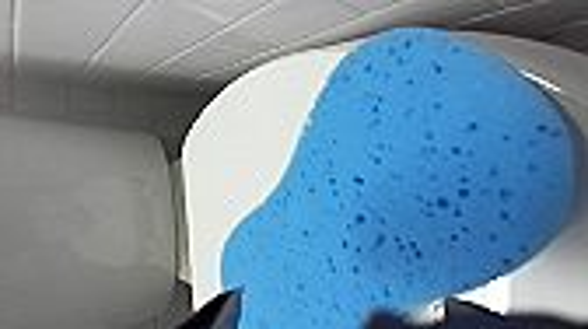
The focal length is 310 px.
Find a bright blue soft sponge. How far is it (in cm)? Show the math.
Pixel: (418, 201)
Edges: (299, 148), (497, 273)
Size in the image = √((497 - 299)² + (273 - 148)²) = 234 px
Actual size ≈ 10.7 cm
Depth = focal length × actual size / size in the image = 310 × 10.7 / 234 = 14.2 cm
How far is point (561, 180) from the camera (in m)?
0.099
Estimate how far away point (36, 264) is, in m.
0.400
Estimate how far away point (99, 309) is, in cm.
46.0
